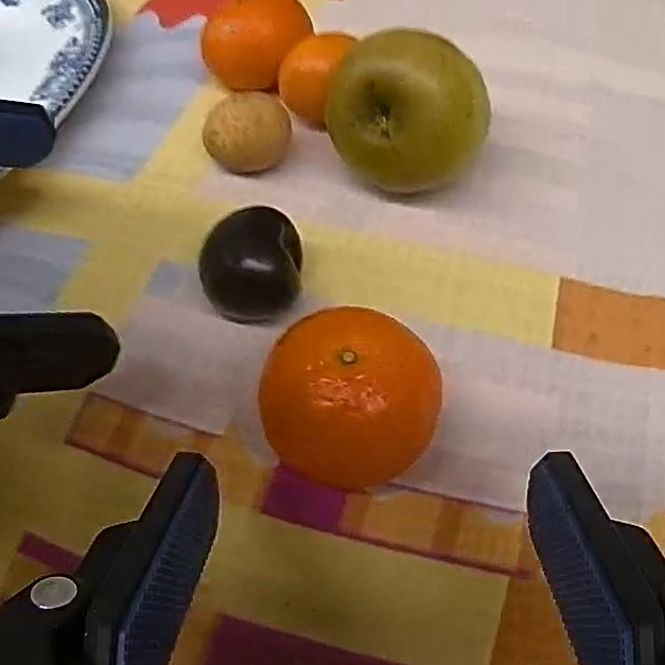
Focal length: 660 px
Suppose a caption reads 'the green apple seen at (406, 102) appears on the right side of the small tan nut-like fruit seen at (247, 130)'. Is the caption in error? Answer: no
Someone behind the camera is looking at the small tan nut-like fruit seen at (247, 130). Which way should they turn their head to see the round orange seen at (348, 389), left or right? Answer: right
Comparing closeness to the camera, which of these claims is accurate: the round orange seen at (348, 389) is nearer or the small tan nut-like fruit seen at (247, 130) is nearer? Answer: the round orange is nearer
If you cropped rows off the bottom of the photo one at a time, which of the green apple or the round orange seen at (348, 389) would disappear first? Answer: the round orange
